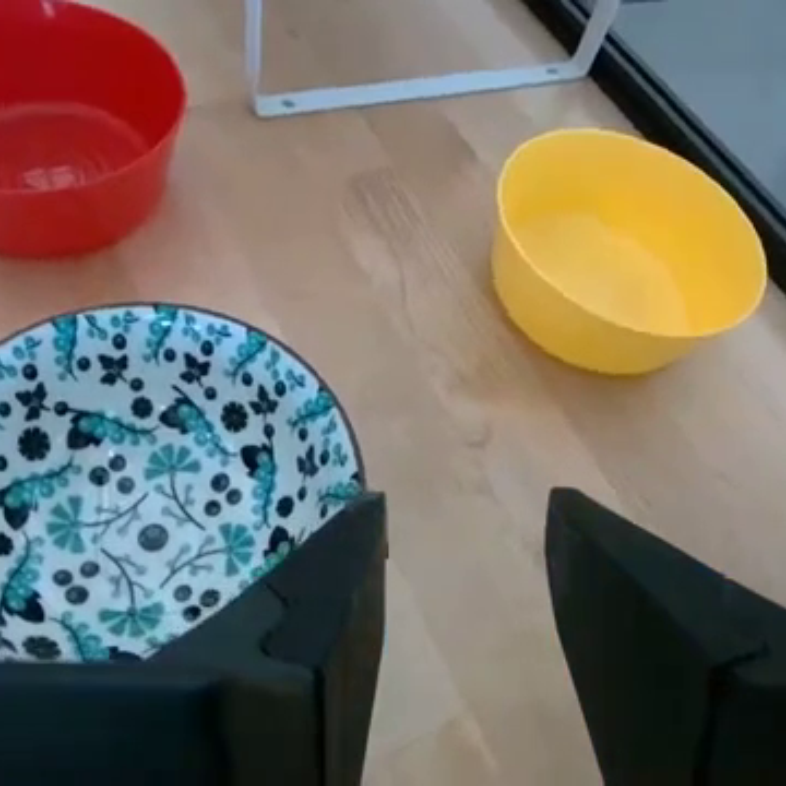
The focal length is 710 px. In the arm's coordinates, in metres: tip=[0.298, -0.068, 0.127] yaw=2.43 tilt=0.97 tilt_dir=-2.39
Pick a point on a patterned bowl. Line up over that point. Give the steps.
Patterned bowl: at (129, 455)
Spot straight below the gripper: (358, 703)
Gap right in the image ≈ -0.079 m
Gap up in the image ≈ 0.070 m
Image right, in the arm's axes = (cos(yaw), sin(yaw)) = (cos(2.43), sin(2.43)) = (-0.757, 0.653)
Image up, in the arm's axes = (-sin(yaw), cos(yaw)) = (-0.653, -0.757)
Move = gap right * image right + gap up * image up = -0.079 * (-0.757, 0.653) + 0.070 * (-0.653, -0.757) = (0.014, -0.105) m
Goal = tip + move = (0.298, -0.068) + (0.014, -0.105) = (0.312, -0.173) m
Distance to move = sqrt(0.014^2 + (-0.105)^2) = 0.106 m
Lined up before the move (within 0.02 m)? 0.106 >= 0.02, so no
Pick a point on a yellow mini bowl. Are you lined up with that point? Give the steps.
Yellow mini bowl: at (629, 263)
Spot straight below the gripper: (358, 703)
Gap right in the image ≈ 0.127 m
Gap up in the image ≈ 0.205 m
Image right, in the arm's axes = (cos(yaw), sin(yaw)) = (cos(2.43), sin(2.43)) = (-0.757, 0.653)
Image up, in the arm's axes = (-sin(yaw), cos(yaw)) = (-0.653, -0.757)
Move = gap right * image right + gap up * image up = 0.127 * (-0.757, 0.653) + 0.205 * (-0.653, -0.757) = (-0.230, -0.072) m
Goal = tip + move = (0.298, -0.068) + (-0.230, -0.072) = (0.068, -0.140) m
Distance to move = sqrt((-0.230)^2 + (-0.072)^2) = 0.241 m
Lined up (within 0.02 m)? 0.241 >= 0.02, so no
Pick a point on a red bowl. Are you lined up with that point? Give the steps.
Red bowl: at (18, 94)
Spot straight below the gripper: (358, 703)
Gap right in the image ≈ -0.165 m
Gap up in the image ≈ 0.248 m
Image right, in the arm's axes = (cos(yaw), sin(yaw)) = (cos(2.43), sin(2.43)) = (-0.757, 0.653)
Image up, in the arm's axes = (-sin(yaw), cos(yaw)) = (-0.653, -0.757)
Move = gap right * image right + gap up * image up = -0.165 * (-0.757, 0.653) + 0.248 * (-0.653, -0.757) = (-0.037, -0.295) m
Goal = tip + move = (0.298, -0.068) + (-0.037, -0.295) = (0.261, -0.363) m
Distance to move = sqrt((-0.037)^2 + (-0.295)^2) = 0.297 m
Lined up (within 0.02 m)? 0.297 >= 0.02, so no
